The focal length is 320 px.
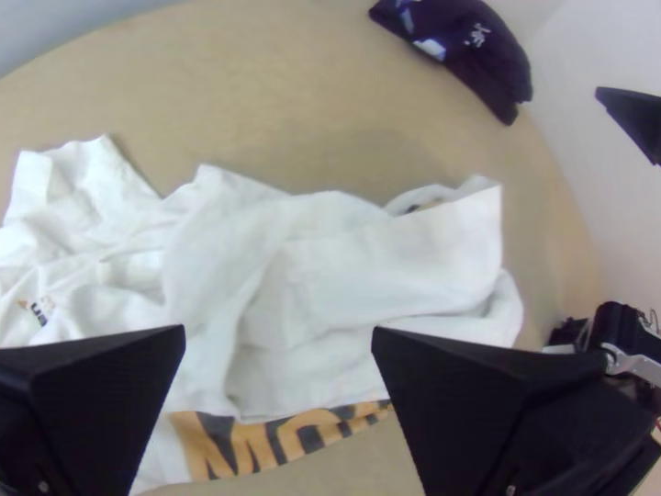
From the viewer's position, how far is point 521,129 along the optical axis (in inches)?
18.15

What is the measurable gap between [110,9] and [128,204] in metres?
0.340

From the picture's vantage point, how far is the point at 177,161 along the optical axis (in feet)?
0.834

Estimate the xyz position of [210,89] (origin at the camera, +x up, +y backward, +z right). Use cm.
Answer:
(16.8, -28.5, -11.9)

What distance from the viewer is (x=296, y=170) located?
0.951 feet

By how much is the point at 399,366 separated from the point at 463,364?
3.1cm

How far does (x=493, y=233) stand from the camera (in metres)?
0.240

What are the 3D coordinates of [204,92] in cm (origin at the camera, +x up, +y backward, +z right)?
(16.4, -28.1, -12.5)

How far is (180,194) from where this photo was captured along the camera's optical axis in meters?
0.236

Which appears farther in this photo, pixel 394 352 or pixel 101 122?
pixel 101 122

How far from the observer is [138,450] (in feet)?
0.204

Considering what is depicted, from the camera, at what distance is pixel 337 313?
0.210 meters

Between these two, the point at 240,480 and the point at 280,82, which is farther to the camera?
the point at 280,82

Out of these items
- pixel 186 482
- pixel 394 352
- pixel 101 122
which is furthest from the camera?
pixel 101 122

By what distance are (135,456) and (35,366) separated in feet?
0.148

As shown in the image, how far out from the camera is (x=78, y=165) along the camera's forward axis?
20.7 cm

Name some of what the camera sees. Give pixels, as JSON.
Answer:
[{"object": "white shirt", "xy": [336, 267]}]

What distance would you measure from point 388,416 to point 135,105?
392 millimetres
